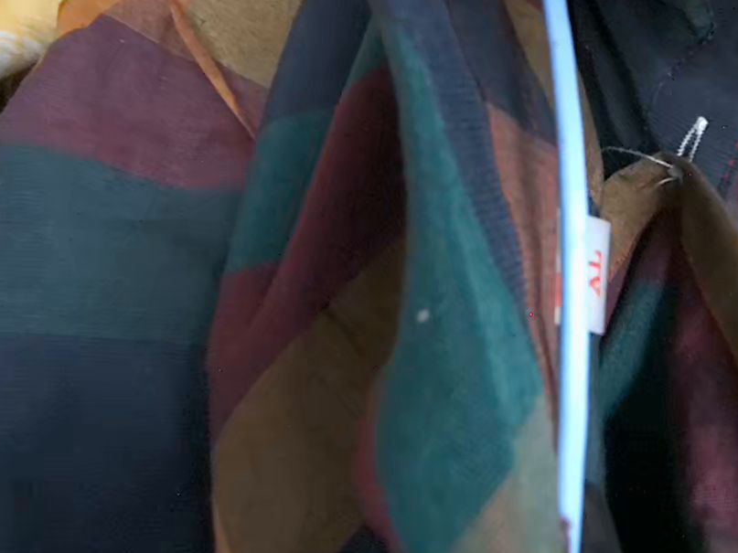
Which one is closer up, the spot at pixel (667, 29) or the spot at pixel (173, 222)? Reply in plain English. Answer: Between the spot at pixel (667, 29) and the spot at pixel (173, 222), the one closer to the camera is the spot at pixel (667, 29).
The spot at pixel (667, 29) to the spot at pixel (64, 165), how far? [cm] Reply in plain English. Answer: The distance from the spot at pixel (667, 29) to the spot at pixel (64, 165) is 17.9 cm.
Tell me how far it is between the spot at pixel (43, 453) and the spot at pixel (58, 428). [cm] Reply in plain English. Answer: The spot at pixel (43, 453) and the spot at pixel (58, 428) are 0.6 cm apart.
